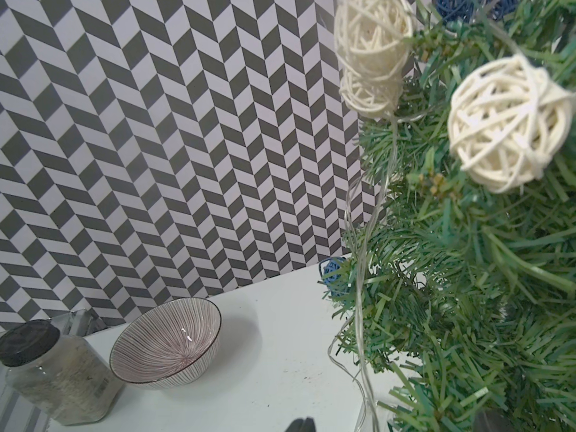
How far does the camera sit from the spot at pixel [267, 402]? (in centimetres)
36.9
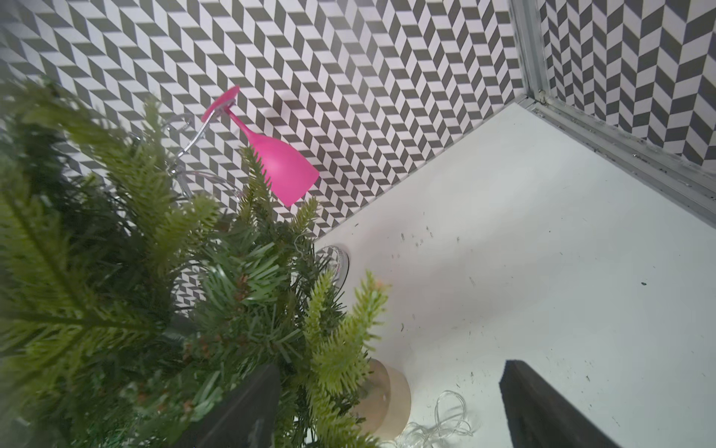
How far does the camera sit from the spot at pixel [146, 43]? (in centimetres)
39.6
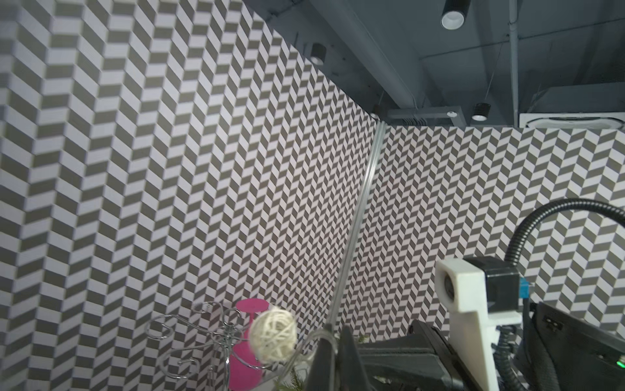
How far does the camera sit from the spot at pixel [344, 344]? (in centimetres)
7.8
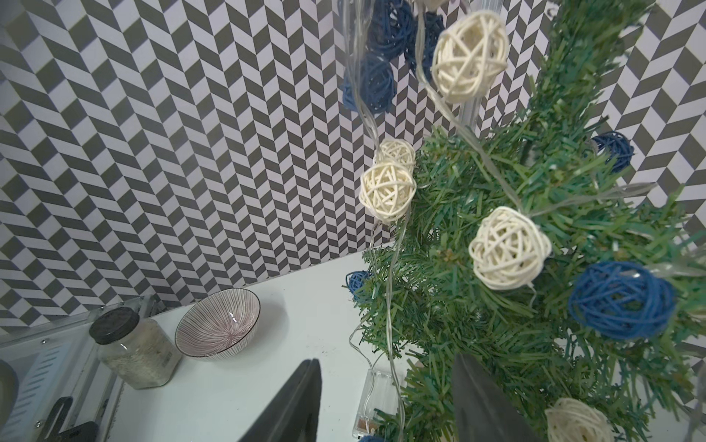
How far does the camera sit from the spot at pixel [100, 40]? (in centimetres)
30.1
